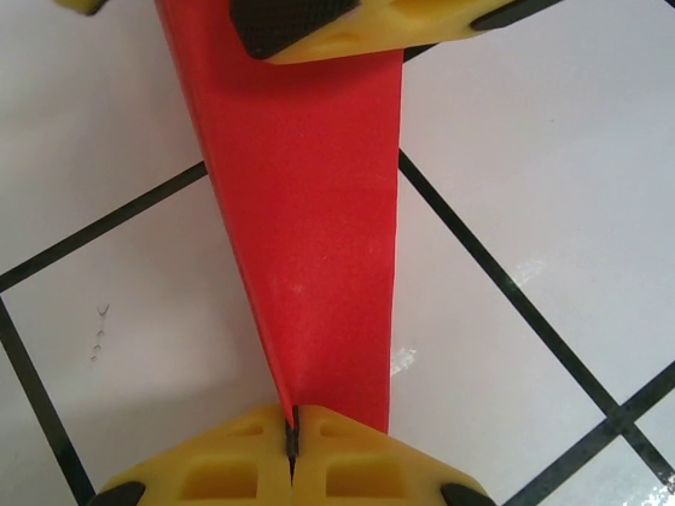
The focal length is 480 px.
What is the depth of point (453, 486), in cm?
6.3
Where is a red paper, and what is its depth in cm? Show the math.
Position in the image: (301, 138)
Edges: (220, 210), (396, 156)
Apparent size = √((396 - 220)² + (210 - 156)²) = 184 px
Real size ≈ 4.5 cm
Distance = focal length · real size / apparent size = 480 · 4.5 / 184 = 11.7 cm
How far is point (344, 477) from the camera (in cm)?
7.2
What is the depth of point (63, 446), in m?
0.10
